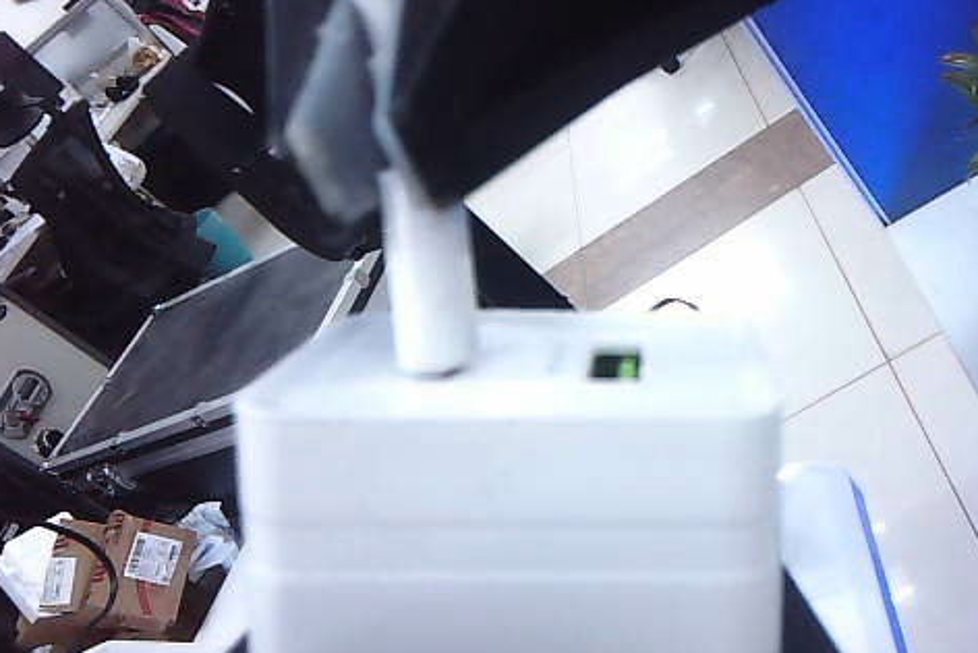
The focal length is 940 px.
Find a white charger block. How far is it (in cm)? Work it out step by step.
Location: (525, 521)
Edge pixels: (243, 502), (775, 502)
Size in the image = 775 - 243 = 532 px
Actual size ≈ 4.5 cm
Distance = focal length · actual size / size in the image = 940 · 4.5 / 532 = 8.0 cm
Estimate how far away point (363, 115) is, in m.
0.091
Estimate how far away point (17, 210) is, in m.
2.882
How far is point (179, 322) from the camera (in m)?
2.267
